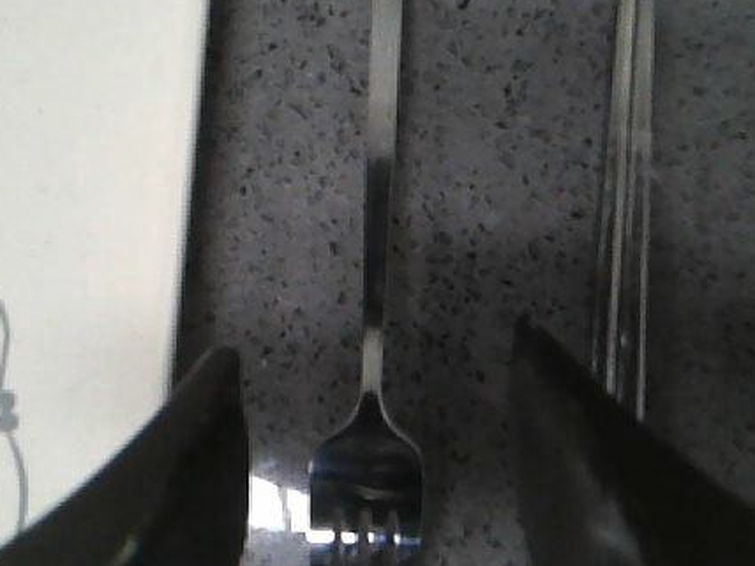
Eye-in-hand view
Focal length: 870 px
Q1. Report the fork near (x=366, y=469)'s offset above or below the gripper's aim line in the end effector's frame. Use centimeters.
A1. down: 5 cm

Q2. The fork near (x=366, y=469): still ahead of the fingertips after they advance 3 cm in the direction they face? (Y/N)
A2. Y

